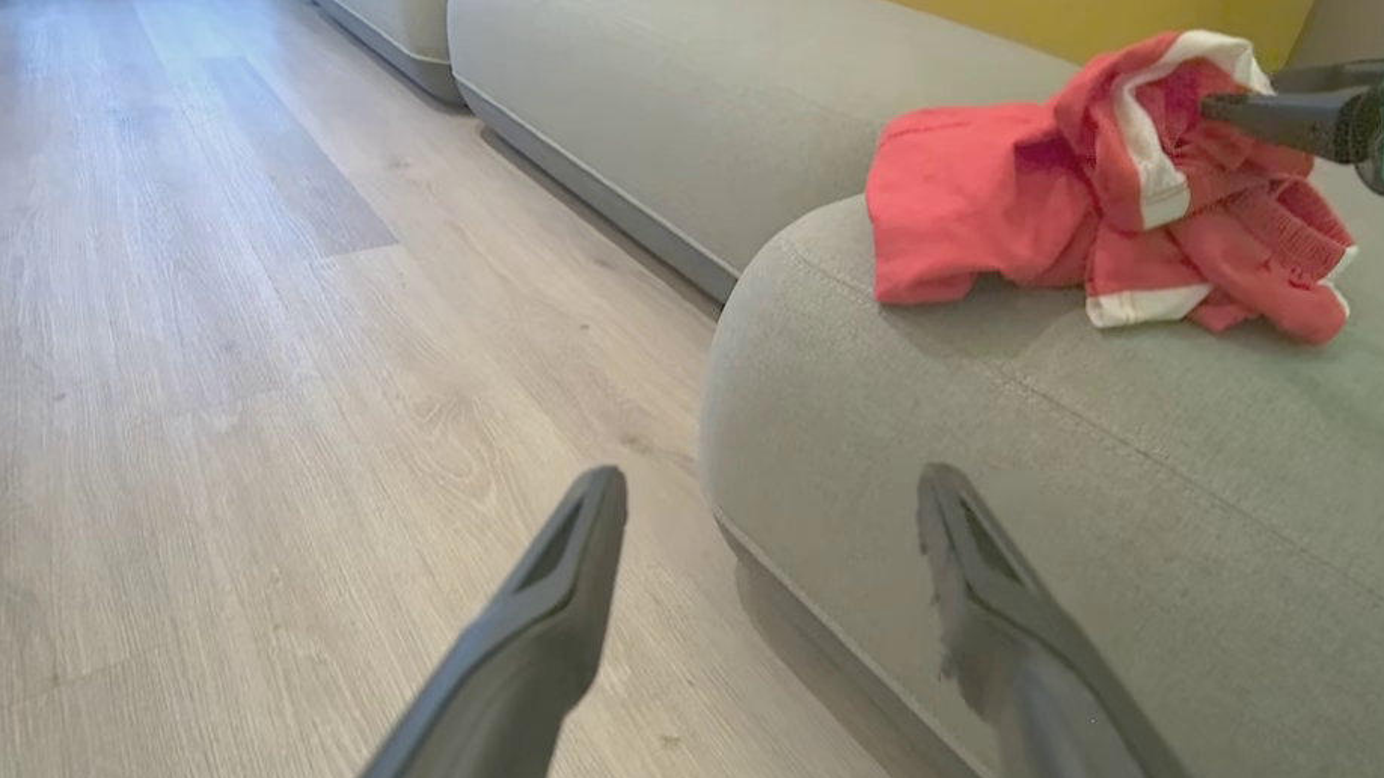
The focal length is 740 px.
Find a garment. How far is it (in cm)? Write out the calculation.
Location: (1093, 190)
Edges: (877, 158), (1316, 192)
Size in pixels = sqrt((1316 - 877)^2 + (192 - 158)^2) = 440 px
Physical size ≈ 23.6 cm
Distance from the camera = focal length * physical size / size in pixels = 740 * 23.6 / 440 = 39.7 cm
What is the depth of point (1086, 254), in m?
0.39
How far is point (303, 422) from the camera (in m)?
0.77
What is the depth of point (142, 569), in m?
0.61
